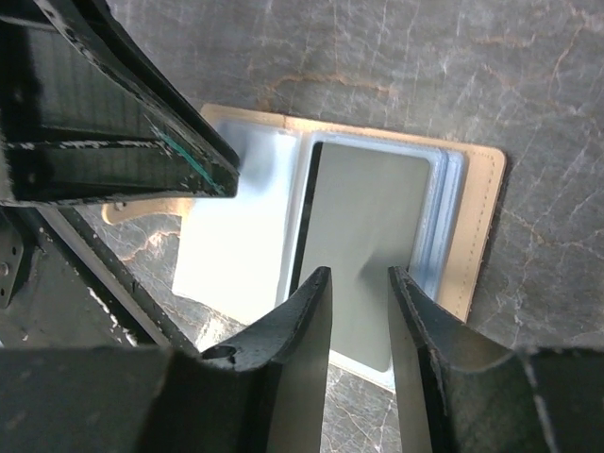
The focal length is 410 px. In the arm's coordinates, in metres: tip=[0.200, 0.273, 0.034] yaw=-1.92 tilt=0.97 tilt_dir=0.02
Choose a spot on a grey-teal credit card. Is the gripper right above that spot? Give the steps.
Grey-teal credit card: at (365, 209)
Going straight down, the gripper lands at: (377, 270)
Offset right in the picture ≈ -0.005 m
Offset up in the picture ≈ 0.025 m
Picture right, in the arm's axes = (cos(yaw), sin(yaw)) = (cos(-1.92), sin(-1.92)) = (-0.342, -0.940)
Picture up, in the arm's axes = (-sin(yaw), cos(yaw)) = (0.940, -0.342)
Move = offset right · picture right + offset up · picture up = -0.005 · (-0.342, -0.940) + 0.025 · (0.940, -0.342) = (0.025, -0.004) m
Target = tip + move = (0.200, 0.273) + (0.025, -0.004) = (0.225, 0.269) m
Length of the move = √(0.025² + (-0.004)²) = 0.025 m
Lined up (within 0.02 m)? 0.025 ≥ 0.02, so no
